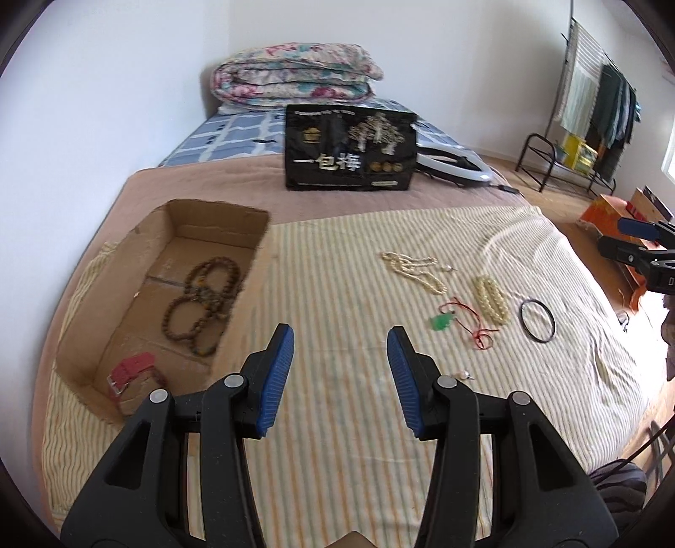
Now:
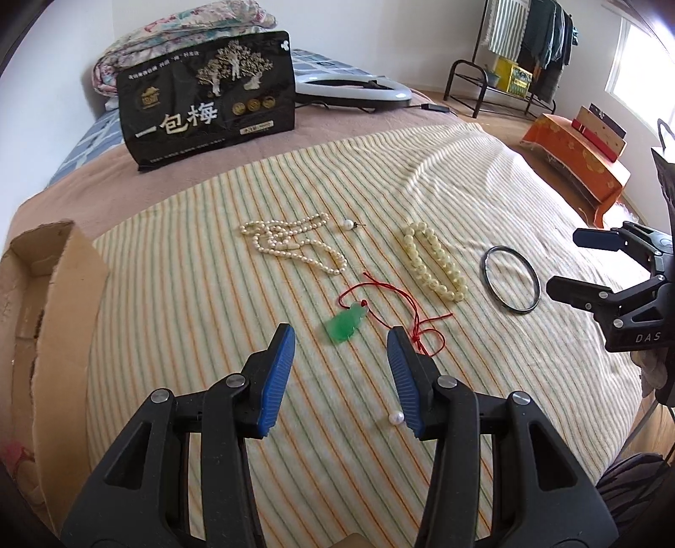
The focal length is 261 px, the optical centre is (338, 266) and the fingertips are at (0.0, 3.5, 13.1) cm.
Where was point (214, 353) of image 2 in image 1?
[367, 321]
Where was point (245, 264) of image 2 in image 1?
[386, 276]
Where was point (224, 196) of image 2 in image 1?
[368, 229]
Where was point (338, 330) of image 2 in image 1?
[438, 323]
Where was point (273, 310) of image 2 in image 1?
[404, 305]
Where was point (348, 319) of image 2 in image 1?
[444, 319]
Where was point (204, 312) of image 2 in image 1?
[361, 298]
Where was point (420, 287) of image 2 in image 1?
[483, 311]
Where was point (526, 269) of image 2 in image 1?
[548, 317]
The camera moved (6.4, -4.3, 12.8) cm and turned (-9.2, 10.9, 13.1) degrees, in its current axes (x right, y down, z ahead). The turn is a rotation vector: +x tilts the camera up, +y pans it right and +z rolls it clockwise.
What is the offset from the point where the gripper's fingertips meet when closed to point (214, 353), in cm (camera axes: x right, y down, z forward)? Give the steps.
Match in image 1: (367, 321)
Lens distortion: too large to triangulate
Depth by eye ≈ 14.5 cm
Right of the camera ≈ -7.9 cm
Down from the camera ≈ 5.5 cm
Offset = (right, down, depth) - fingertips = (-7.9, 5.5, 14.5) - (0.0, 3.5, 13.1) = (-7.9, 2.0, 1.4) cm
Between the fingers? no
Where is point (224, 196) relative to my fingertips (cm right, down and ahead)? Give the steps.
Match in image 1: (368, 229)
Lens distortion: too large to triangulate
Depth by eye ≈ 23.0 cm
Right of the camera ≈ -11.1 cm
Down from the camera ≈ -6.8 cm
Offset = (right, down, depth) - fingertips = (-11.1, -6.8, 23.0) - (0.0, 3.5, 13.1) = (-11.1, -10.3, 9.9) cm
Between the fingers? no
